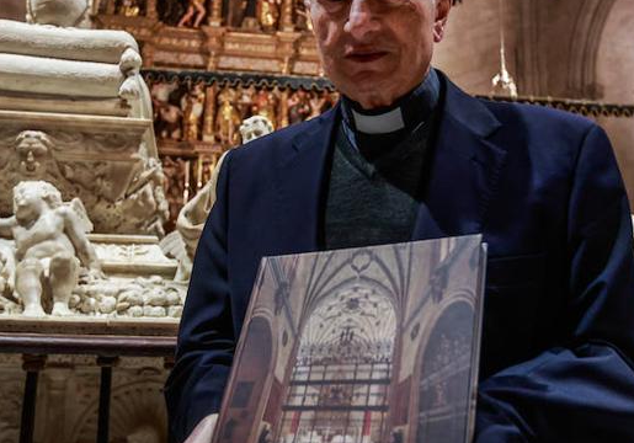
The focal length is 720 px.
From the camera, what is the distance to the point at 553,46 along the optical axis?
529 inches

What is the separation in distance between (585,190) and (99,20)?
13.8m

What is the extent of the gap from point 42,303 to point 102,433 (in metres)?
1.31

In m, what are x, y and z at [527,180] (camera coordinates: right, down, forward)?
(0.29, -0.06, 1.05)

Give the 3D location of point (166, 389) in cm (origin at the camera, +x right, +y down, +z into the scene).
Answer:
(-24, 26, 115)

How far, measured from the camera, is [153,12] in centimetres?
1396

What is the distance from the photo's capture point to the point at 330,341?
86 centimetres

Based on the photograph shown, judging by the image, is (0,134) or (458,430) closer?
(458,430)

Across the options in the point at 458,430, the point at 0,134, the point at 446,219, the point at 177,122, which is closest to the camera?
the point at 458,430

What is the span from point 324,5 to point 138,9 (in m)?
14.0

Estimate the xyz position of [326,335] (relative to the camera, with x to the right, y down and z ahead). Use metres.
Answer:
(0.01, 0.13, 0.87)

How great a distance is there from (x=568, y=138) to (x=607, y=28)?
12388 mm

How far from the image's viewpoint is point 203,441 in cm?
96

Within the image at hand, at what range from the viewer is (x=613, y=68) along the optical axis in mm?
12435

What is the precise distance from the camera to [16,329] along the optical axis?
2.76m

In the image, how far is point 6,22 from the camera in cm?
393

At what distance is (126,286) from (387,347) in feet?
8.32

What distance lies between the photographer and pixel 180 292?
3146 millimetres

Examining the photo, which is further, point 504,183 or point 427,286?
point 504,183

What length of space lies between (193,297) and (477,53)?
14.2 metres

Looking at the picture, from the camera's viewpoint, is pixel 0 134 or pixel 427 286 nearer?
pixel 427 286

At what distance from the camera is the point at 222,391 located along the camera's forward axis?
1039mm

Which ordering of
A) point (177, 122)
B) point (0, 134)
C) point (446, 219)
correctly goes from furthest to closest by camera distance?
point (177, 122) > point (0, 134) > point (446, 219)
